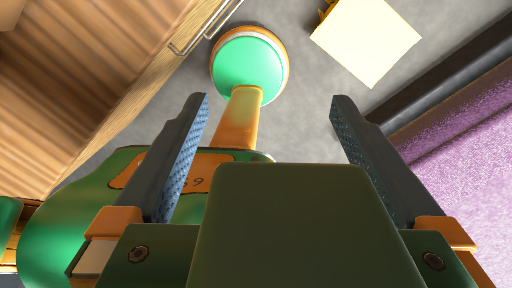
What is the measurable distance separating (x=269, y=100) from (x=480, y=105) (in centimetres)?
88.7

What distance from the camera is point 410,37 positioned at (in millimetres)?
1113

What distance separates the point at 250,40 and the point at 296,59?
1.083 feet

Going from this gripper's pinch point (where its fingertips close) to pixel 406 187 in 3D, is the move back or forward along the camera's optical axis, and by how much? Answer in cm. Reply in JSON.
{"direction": "back", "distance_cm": 7.6}

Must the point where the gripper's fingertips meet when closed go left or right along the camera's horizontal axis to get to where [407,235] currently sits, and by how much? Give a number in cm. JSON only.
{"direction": "right", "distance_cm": 2.9}

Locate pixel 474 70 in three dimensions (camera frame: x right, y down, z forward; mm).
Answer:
(986, -332, 1128)

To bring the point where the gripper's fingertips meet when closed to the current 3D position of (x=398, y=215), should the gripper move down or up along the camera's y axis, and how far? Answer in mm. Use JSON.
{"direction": "down", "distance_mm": 50}

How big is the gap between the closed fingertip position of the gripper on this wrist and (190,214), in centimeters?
13.9

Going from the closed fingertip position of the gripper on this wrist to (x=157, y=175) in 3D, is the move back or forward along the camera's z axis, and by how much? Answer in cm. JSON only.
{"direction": "back", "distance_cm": 7.2}

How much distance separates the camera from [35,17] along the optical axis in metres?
0.516

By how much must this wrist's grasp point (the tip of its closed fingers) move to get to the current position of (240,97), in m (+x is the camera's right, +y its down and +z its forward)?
(-0.077, -0.177, 0.926)

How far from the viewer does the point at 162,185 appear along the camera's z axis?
9.1 centimetres

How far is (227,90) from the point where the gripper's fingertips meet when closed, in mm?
1133

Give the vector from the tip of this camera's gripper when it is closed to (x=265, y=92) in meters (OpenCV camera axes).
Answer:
(0.039, -0.233, 1.089)

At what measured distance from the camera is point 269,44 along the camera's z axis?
3.775 feet

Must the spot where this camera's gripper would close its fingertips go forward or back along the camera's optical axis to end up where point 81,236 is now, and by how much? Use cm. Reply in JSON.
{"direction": "forward", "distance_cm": 6.0}

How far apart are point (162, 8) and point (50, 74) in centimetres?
31.8

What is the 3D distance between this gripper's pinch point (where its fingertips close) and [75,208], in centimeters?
22.1

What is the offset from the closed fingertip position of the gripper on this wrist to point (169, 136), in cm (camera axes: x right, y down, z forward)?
(-4.9, 2.2, -5.0)

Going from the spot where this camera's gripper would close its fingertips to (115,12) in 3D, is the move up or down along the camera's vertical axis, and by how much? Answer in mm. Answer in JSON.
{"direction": "up", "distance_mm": 238}
